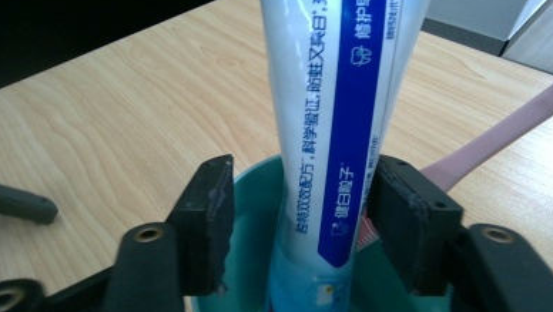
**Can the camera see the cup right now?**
Yes.

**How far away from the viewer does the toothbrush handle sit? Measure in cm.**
Depth: 8.7 centimetres.

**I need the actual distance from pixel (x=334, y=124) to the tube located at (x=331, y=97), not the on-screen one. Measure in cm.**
Roughly 0.6 centimetres.

